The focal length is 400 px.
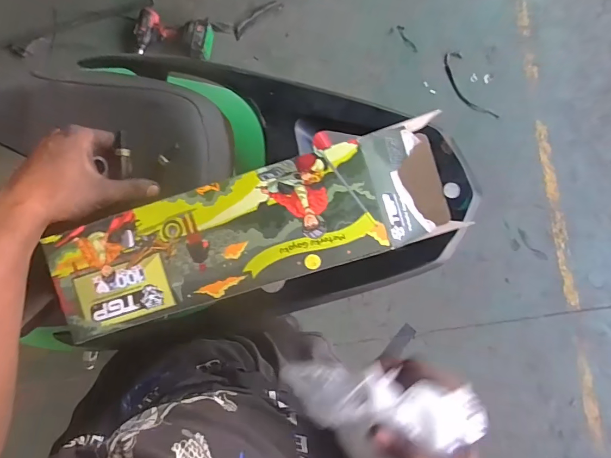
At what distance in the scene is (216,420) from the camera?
31.6 centimetres

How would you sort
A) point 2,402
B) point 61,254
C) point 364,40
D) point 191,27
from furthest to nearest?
point 364,40
point 191,27
point 61,254
point 2,402

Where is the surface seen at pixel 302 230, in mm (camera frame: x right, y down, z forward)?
(-3, 1, 354)

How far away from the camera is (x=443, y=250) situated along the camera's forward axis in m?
0.426

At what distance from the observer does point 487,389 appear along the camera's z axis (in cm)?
128.2

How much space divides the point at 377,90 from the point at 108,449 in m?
1.274

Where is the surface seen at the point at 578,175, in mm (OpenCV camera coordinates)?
(943, -184, 1391)

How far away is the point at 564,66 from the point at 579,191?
1.434 ft

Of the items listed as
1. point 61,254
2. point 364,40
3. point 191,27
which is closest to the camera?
point 61,254

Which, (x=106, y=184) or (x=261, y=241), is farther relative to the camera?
(x=106, y=184)

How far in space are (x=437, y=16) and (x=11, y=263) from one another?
143.6 cm

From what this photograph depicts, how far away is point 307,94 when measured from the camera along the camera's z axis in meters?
0.457

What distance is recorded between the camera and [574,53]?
4.545ft

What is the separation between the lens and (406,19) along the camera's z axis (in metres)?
1.359

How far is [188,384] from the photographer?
1.263 feet

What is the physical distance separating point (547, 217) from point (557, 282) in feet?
0.709

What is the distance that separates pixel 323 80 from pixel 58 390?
1139mm

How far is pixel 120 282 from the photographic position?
14.13 inches

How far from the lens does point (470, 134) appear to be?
1402 millimetres

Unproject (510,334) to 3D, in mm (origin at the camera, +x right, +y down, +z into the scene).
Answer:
(662, 341, 1307)

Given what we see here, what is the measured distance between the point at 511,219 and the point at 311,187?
1189 mm

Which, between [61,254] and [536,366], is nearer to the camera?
[61,254]

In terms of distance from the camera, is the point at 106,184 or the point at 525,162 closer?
the point at 106,184
